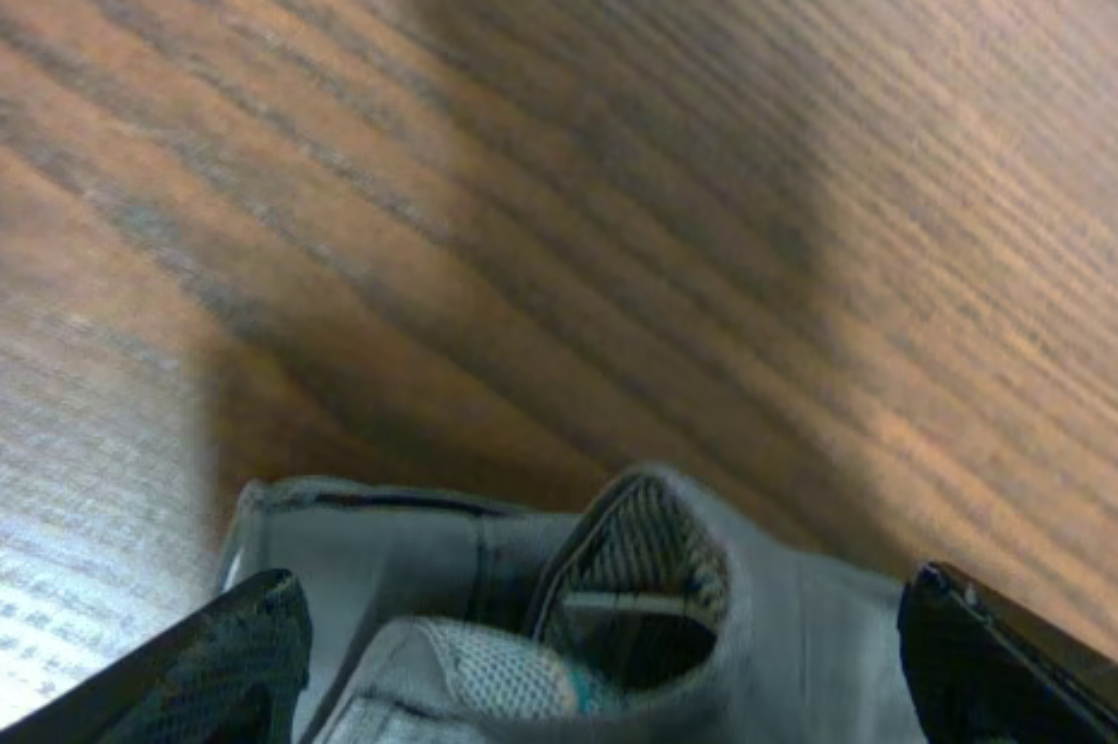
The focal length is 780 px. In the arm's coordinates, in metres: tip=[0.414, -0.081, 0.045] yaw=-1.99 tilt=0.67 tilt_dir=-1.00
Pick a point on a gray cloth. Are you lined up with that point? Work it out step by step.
Gray cloth: pixel (627, 632)
Spot straight below the gripper: (497, 543)
Error right in the image ≈ 0.020 m
Error up in the image ≈ -0.015 m
Image right, in the arm's axes = (cos(yaw), sin(yaw)) = (cos(-1.99), sin(-1.99)) = (-0.407, -0.913)
Image up, in the arm's axes = (-sin(yaw), cos(yaw)) = (0.913, -0.407)
Move = error right × image right + error up × image up = 0.020 × (-0.407, -0.913) + (-0.015) × (0.913, -0.407) = (-0.022, -0.012) m
Target = tip + move = (0.414, -0.081) + (-0.022, -0.012) = (0.392, -0.093) m
Length of the move = √((-0.022)² + (-0.012)²) = 0.025 m
Lined up (within 0.02 m)? 0.025 ≥ 0.02, so no
